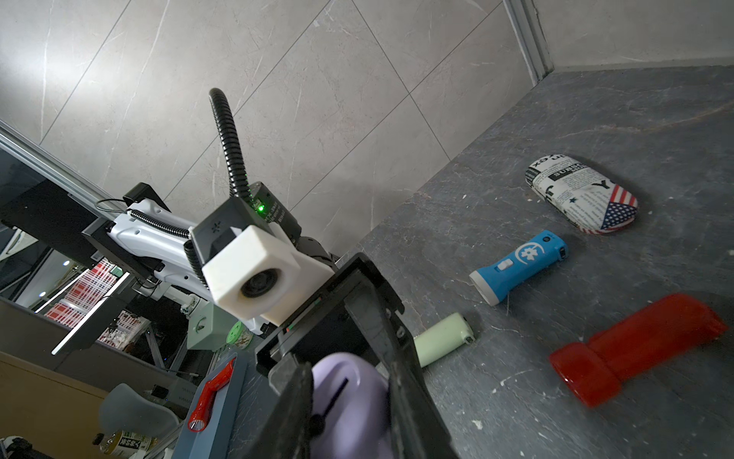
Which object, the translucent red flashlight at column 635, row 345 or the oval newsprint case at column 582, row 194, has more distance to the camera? The oval newsprint case.
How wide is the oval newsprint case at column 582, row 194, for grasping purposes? 7.2 cm.
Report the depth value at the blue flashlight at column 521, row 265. 33.1 cm.
